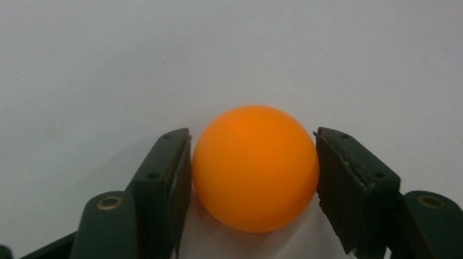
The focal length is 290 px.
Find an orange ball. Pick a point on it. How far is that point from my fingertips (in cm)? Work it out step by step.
Where the fingertips would meet: at (249, 152), depth: about 11.4 cm
Orange ball: at (254, 170), depth: about 6.9 cm
Ahead = object depth - fingertip depth = 6.9 - 11.4 = -4.5 cm
Right of the fingertips: about -0.3 cm
Down from the fingertips: about 0.1 cm
Distance = sqrt(ahead^2 + right^2 + down^2) = sqrt((-4.5)^2 + (-0.3)^2 + 0.1^2) = 4.5 cm
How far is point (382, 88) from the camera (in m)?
0.144
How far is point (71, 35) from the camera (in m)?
0.139
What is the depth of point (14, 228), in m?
0.098
